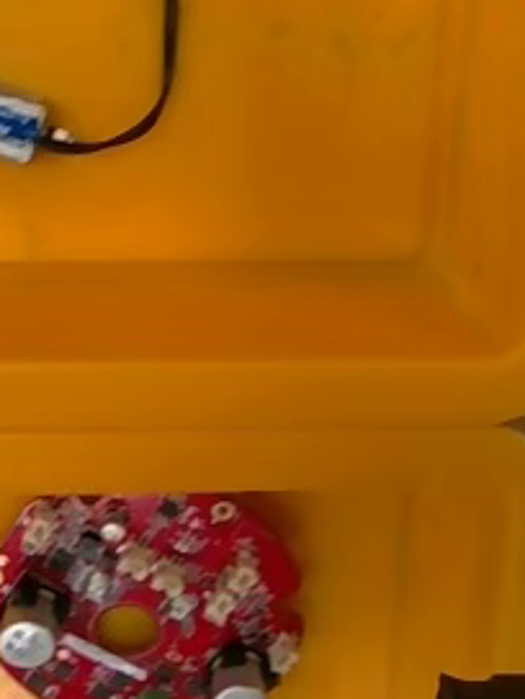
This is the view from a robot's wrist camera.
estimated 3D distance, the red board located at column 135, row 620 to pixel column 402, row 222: 13.9 centimetres.
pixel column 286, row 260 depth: 28.0 centimetres.
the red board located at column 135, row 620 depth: 30.5 centimetres.
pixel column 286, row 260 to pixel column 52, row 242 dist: 6.4 centimetres.
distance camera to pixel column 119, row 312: 24.5 centimetres.
